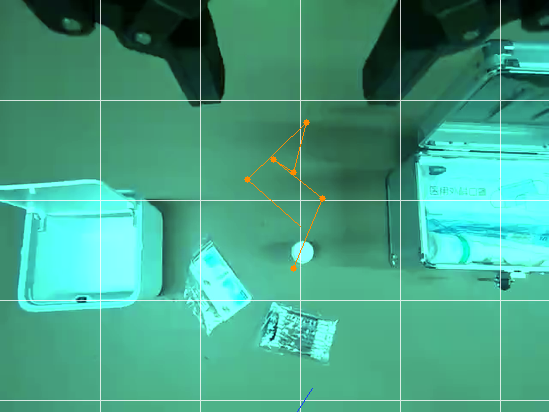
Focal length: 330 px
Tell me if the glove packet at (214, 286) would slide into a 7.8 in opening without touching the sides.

yes

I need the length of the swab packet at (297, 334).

about 4.4 in

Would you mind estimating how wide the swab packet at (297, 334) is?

about 2.6 in

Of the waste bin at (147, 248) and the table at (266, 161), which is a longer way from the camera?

the table

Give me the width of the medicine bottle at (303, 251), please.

about 1.3 in

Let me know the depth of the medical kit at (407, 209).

about 19.1 in

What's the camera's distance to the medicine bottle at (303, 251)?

about 18.7 in

